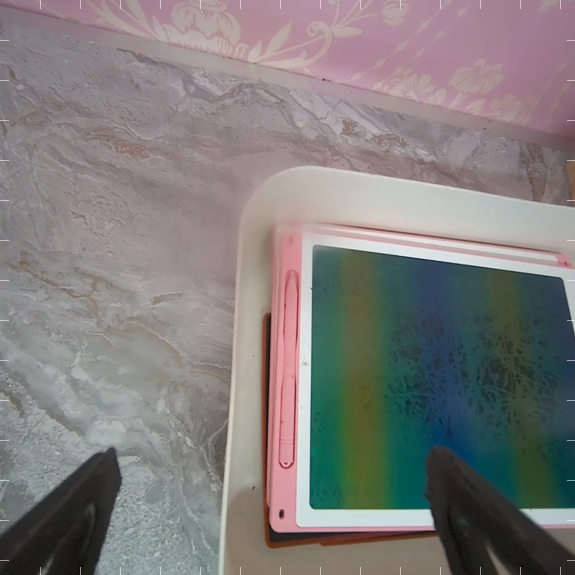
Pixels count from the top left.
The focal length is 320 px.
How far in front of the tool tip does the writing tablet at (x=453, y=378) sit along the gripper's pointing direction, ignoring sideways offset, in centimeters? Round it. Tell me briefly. 13 cm forward.
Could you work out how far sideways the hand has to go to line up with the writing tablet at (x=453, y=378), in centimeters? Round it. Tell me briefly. 14 cm to the right or so.
